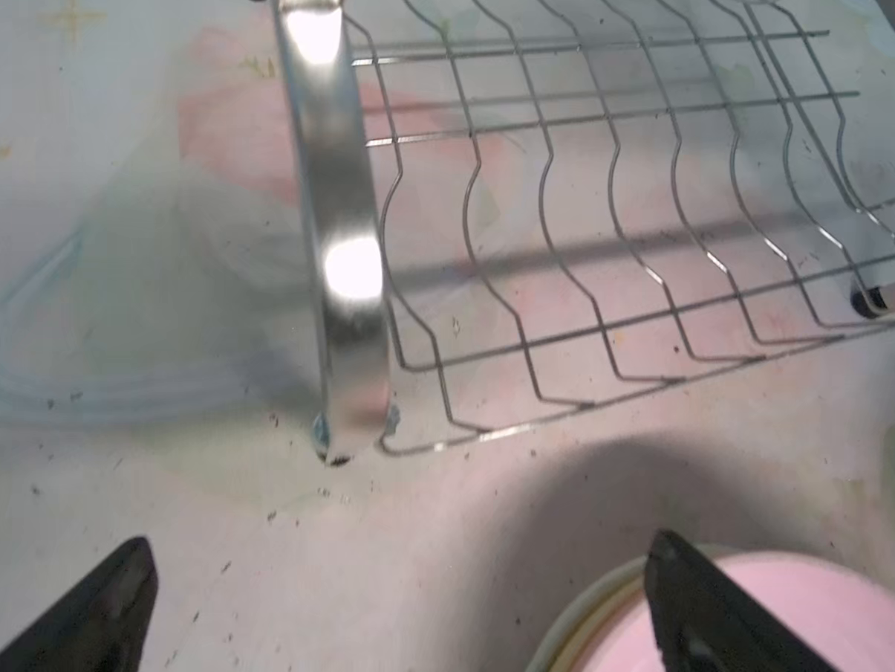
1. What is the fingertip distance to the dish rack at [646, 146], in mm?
266
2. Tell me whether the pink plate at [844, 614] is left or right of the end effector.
right
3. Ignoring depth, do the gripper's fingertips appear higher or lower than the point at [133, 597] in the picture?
Higher.
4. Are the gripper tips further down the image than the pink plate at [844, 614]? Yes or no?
No.
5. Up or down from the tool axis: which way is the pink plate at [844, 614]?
down
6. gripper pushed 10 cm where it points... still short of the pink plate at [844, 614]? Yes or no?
No.
